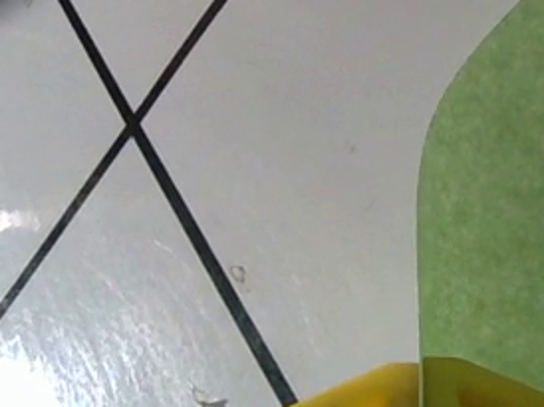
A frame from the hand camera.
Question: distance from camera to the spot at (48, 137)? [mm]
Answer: 232 millimeters

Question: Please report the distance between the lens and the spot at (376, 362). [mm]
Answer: 146 millimeters

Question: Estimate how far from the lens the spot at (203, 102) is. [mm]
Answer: 188 millimeters

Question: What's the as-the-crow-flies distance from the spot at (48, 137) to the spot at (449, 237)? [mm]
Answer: 135 millimeters

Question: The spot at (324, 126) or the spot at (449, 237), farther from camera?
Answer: The spot at (324, 126)

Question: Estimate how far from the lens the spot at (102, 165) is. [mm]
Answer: 213 millimeters

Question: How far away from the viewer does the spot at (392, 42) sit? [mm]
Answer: 151 millimeters

